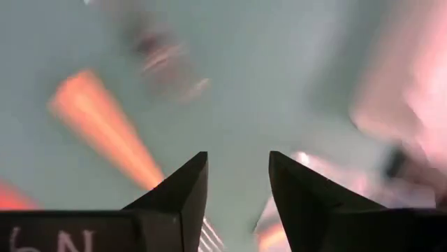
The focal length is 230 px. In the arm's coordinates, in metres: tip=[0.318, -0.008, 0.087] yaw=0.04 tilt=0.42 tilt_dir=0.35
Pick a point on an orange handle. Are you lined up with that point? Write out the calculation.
Orange handle: at (105, 129)
Spot straight below the gripper: (188, 119)
Gap right in the picture ≈ -0.066 m
Gap up in the picture ≈ -0.002 m
Picture right, in the arm's axes = (cos(yaw), sin(yaw)) = (cos(0.04), sin(0.04)) = (0.999, 0.040)
Picture up, in the arm's axes = (-sin(yaw), cos(yaw)) = (-0.040, 0.999)
Move = gap right × picture right + gap up × picture up = -0.066 × (0.999, 0.040) + (-0.002) × (-0.040, 0.999) = (-0.066, -0.005) m
New position = tip + move = (0.318, -0.008) + (-0.066, -0.005) = (0.252, -0.013) m
Distance to move = √((-0.066)² + (-0.005)²) = 0.066 m
Lined up (within 0.02 m)? 0.066 ≥ 0.02, so no
